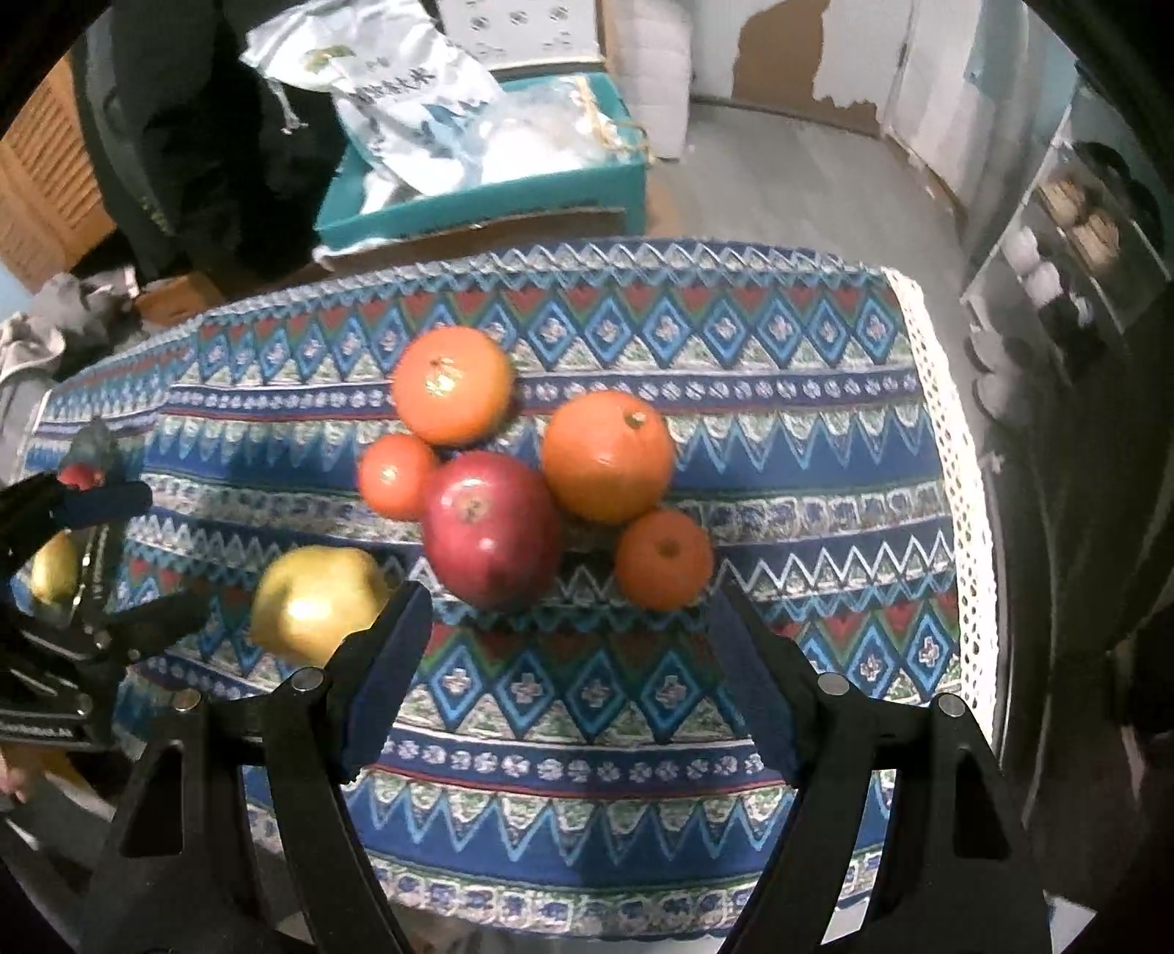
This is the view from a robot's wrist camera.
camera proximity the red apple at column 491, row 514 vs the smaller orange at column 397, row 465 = red apple
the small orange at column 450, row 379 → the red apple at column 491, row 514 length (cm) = 7
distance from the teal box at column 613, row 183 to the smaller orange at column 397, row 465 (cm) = 35
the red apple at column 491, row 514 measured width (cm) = 6
